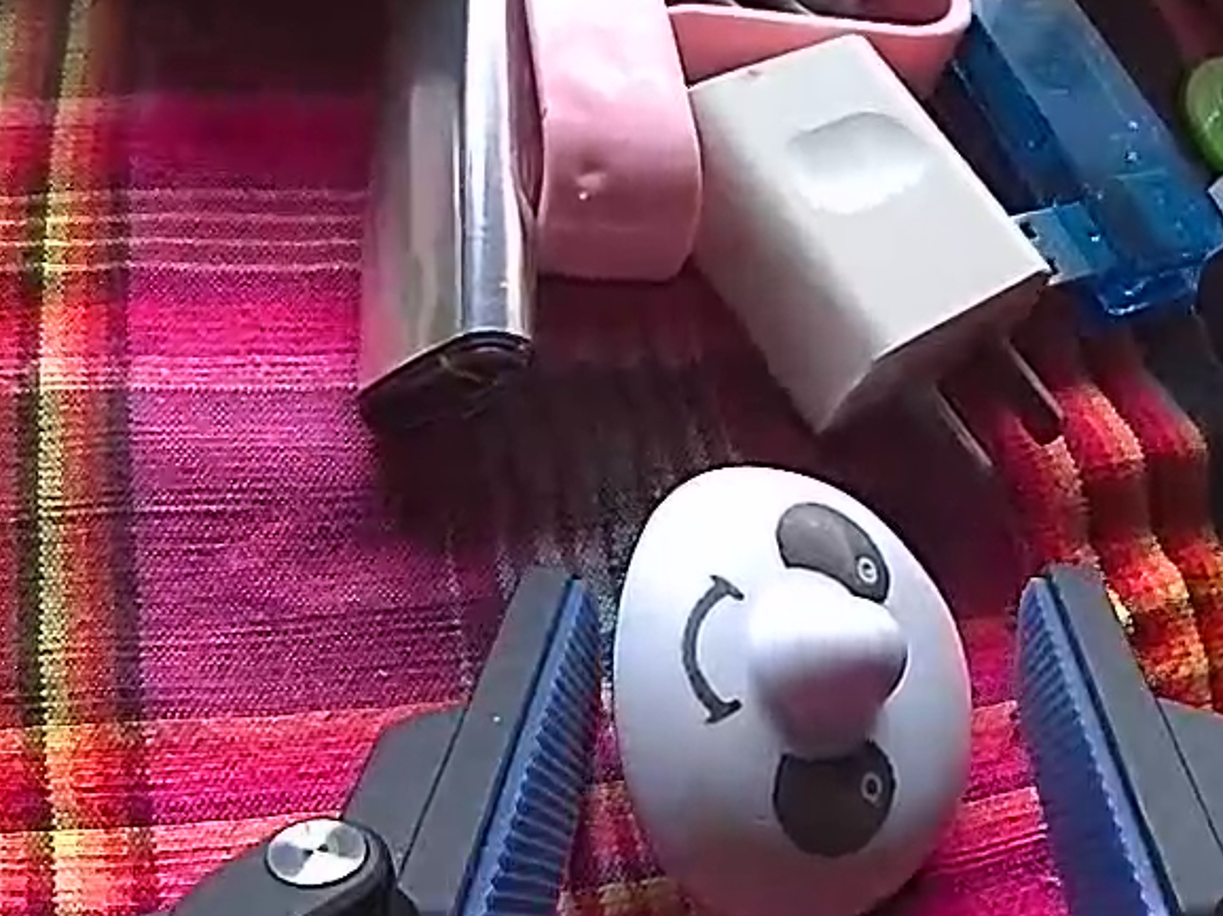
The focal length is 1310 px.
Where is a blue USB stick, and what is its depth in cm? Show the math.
Pixel: (1080, 166)
Edges: (971, 4), (1190, 314)
Size in pixels = √((1190 − 971)² + (314 − 4)²) = 380 px
Actual size ≈ 5.3 cm
Depth = focal length × actual size ÷ size in pixels = 1310 × 5.3 ÷ 380 = 18.3 cm
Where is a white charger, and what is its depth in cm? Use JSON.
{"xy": [868, 240], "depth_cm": 14.5}
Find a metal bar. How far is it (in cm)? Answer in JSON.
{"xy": [455, 187], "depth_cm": 13.2}
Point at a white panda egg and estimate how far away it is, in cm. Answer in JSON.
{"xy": [794, 705], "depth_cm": 10.9}
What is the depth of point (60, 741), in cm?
10.3
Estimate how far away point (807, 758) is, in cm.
10.9
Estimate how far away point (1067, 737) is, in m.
0.098
